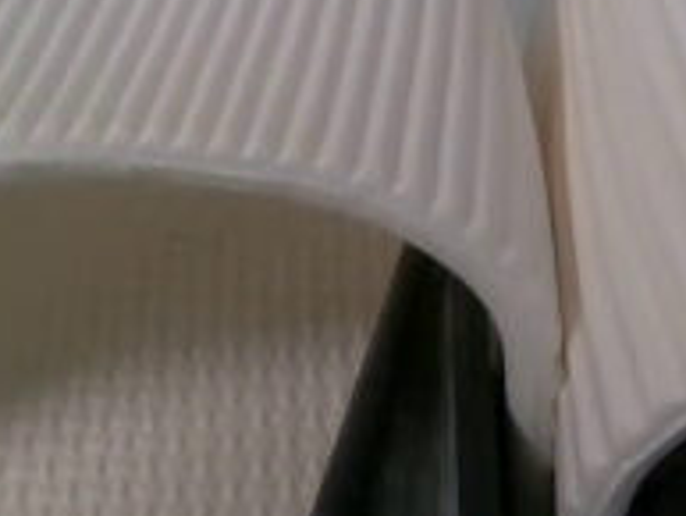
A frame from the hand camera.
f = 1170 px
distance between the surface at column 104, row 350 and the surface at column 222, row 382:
0.013 meters
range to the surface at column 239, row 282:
0.134 meters
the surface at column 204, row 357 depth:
0.130 meters
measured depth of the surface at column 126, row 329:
0.131 meters
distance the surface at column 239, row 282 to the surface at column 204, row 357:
0.010 meters
